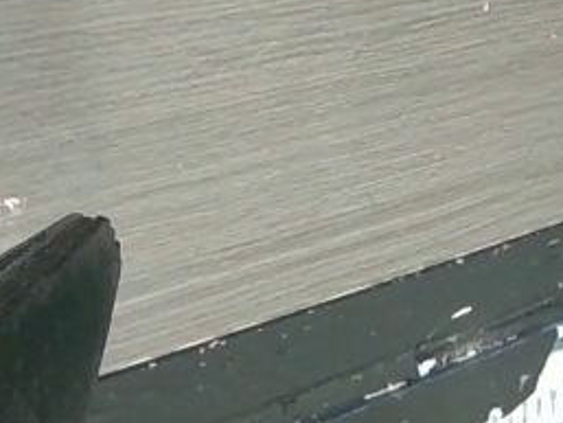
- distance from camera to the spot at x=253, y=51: 37 centimeters
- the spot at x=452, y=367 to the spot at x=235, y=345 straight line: 13 centimeters
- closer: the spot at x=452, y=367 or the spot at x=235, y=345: the spot at x=235, y=345
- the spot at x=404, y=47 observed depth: 40 centimeters
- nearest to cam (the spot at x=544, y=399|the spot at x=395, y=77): the spot at x=395, y=77
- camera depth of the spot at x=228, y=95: 37 centimeters
